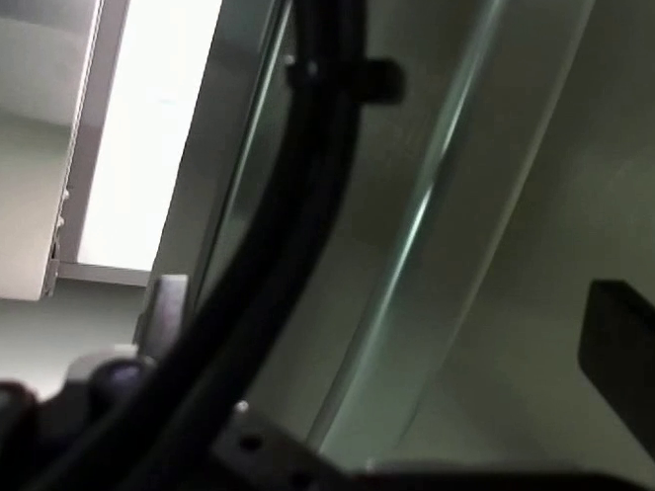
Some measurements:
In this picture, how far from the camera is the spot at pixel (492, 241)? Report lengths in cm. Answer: about 23.1cm
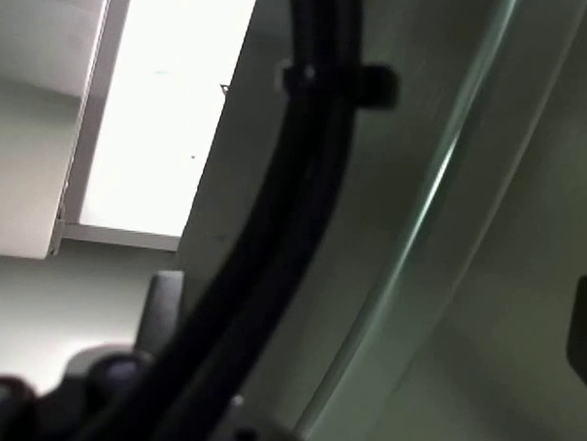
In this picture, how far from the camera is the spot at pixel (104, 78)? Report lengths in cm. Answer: about 74.4cm
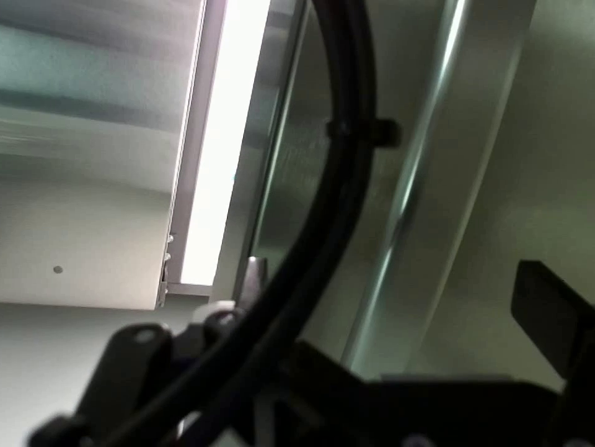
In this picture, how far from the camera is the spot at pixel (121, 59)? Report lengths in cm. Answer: about 57.9cm
